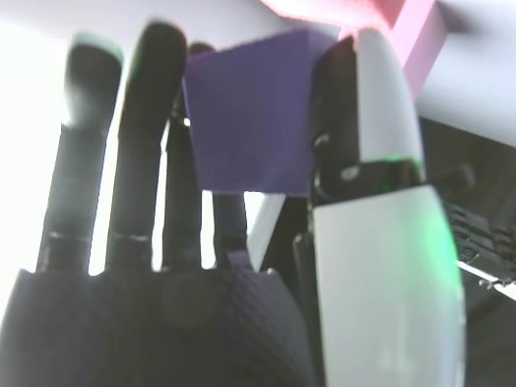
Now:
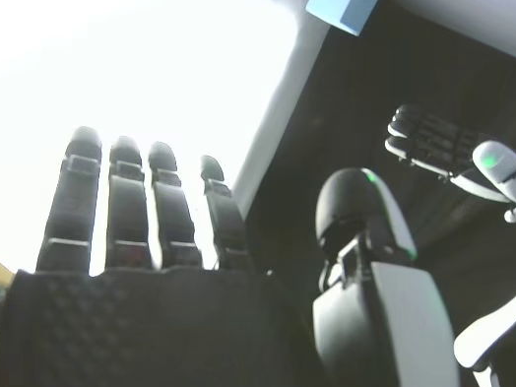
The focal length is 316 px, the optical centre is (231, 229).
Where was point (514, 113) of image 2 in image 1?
[506, 196]
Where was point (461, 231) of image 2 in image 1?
[473, 318]
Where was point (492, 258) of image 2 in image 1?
[511, 343]
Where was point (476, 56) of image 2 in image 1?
[459, 145]
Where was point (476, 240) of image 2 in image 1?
[490, 326]
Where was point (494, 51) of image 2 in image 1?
[476, 139]
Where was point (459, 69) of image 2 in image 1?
[444, 158]
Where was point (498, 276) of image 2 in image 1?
out of view
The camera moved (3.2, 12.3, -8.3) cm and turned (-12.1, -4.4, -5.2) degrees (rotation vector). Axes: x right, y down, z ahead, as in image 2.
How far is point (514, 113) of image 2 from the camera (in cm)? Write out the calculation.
Same point in image 1: (506, 196)
Lens distortion: too large to triangulate
Depth ≈ 72.4 cm
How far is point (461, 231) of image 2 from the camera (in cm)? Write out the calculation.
Same point in image 1: (473, 318)
Lens distortion: too large to triangulate
Depth ≈ 88.1 cm
